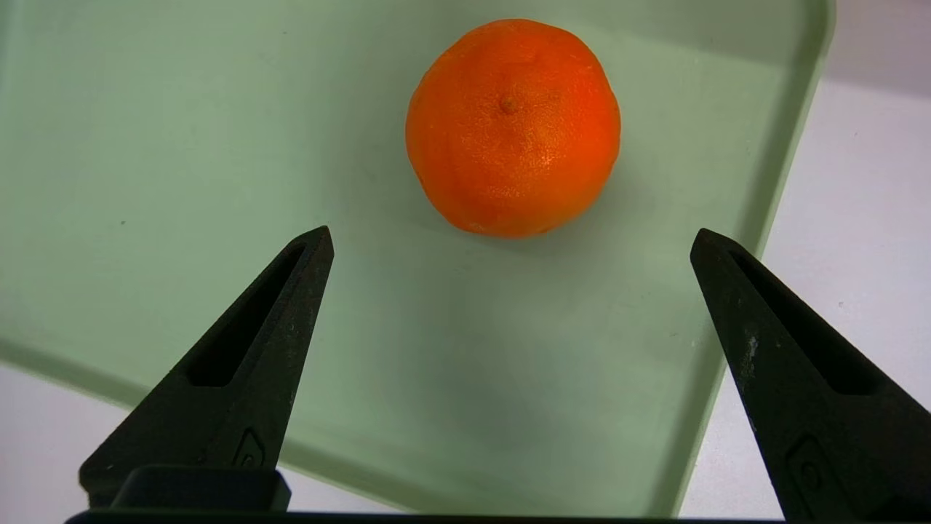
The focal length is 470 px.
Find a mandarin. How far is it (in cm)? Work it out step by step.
Position in the image: (512, 127)
Endpoints: (467, 33), (559, 225)
Size in pixels = √((559 − 467)² + (225 − 33)²) = 213 px
True size ≈ 6.7 cm
Distance from the camera = focal length × true size / size in pixels = 470 × 6.7 / 213 = 14.8 cm
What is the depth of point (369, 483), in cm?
22.4
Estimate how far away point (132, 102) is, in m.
0.235
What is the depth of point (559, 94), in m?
0.137
